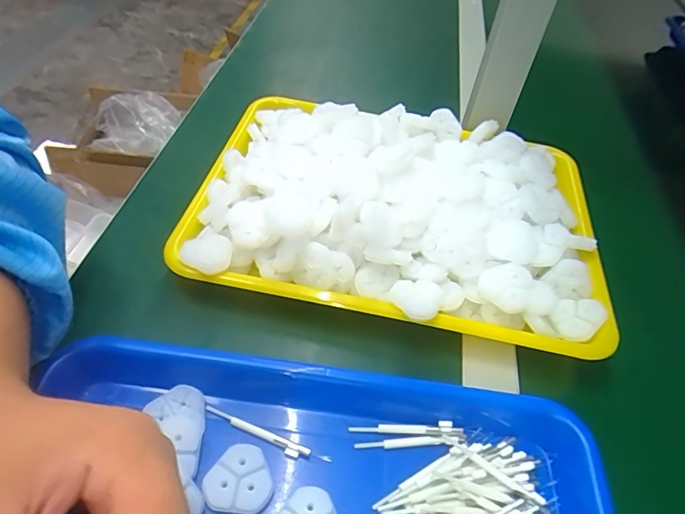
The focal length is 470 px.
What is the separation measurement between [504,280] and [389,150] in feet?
0.479

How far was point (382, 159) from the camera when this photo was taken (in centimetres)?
38.9

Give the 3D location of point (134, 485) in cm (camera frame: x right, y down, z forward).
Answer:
(-6.8, 7.4, 15.4)

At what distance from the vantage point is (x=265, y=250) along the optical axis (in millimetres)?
363

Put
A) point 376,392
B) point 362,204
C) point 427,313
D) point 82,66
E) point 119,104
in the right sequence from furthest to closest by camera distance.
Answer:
1. point 82,66
2. point 119,104
3. point 362,204
4. point 427,313
5. point 376,392

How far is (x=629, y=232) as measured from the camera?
937 mm

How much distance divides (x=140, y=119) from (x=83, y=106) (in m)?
0.929

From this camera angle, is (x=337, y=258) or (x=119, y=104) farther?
(x=119, y=104)

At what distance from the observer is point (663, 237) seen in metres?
0.890

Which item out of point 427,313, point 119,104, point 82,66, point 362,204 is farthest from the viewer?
point 82,66

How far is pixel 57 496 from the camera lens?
0.512 feet

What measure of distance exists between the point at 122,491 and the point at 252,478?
12.4 cm

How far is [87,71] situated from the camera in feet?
5.500

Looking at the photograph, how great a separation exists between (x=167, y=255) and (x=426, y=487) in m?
0.233

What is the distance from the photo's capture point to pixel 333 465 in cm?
28.4

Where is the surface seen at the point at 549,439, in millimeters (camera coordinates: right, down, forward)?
(129, 113, 293)

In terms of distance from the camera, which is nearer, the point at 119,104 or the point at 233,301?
the point at 233,301

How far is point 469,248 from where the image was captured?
35.1cm

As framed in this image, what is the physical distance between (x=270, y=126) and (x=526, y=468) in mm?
343

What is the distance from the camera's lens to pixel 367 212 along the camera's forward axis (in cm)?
36.3

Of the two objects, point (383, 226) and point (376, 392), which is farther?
point (383, 226)

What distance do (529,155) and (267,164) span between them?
233mm

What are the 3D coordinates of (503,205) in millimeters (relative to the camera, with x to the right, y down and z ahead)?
(130, -41, 384)
